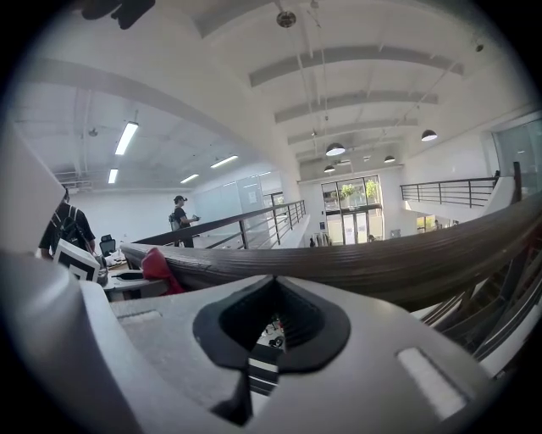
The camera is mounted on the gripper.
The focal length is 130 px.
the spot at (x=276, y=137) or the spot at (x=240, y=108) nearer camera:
spot at (x=240, y=108)
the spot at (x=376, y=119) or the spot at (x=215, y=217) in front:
spot at (x=376, y=119)
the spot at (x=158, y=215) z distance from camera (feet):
15
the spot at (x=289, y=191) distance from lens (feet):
17
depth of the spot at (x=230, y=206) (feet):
18
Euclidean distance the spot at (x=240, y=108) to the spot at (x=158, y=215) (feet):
20
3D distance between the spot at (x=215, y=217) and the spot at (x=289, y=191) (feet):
12
